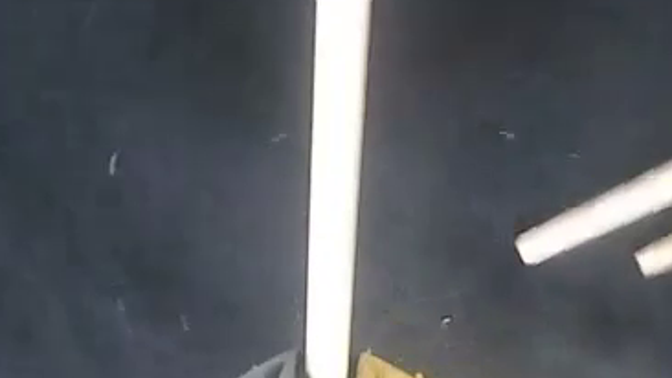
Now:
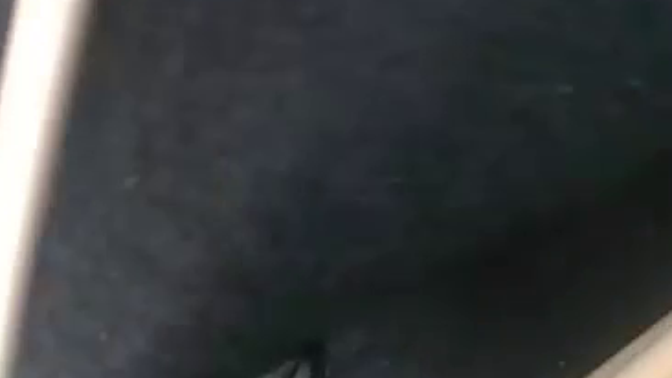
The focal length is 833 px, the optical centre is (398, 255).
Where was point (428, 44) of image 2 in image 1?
out of view
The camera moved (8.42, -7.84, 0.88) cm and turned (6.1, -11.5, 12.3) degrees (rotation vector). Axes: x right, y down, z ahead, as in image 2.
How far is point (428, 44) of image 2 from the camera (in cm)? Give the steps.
In image 1: out of view, so can't triangulate
Estimated depth ≈ 10.8 cm
